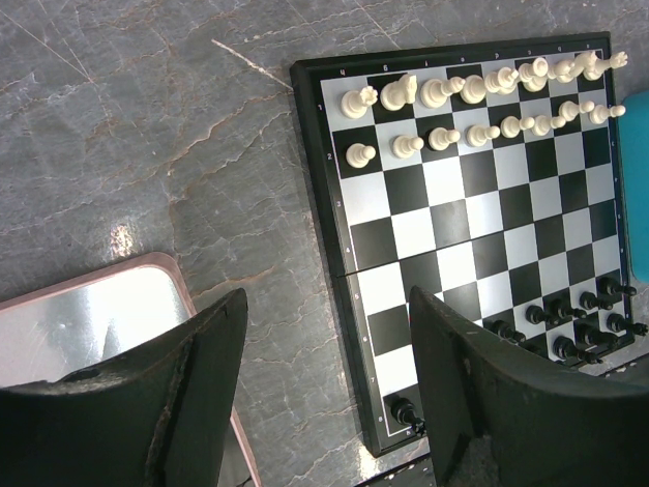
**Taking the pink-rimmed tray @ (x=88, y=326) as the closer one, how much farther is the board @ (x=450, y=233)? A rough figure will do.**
Around 0.06 metres deeper.

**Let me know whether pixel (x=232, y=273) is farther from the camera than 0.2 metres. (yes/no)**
Yes

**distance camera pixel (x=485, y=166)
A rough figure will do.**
0.30 metres.

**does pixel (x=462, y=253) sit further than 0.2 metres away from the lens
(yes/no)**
Yes

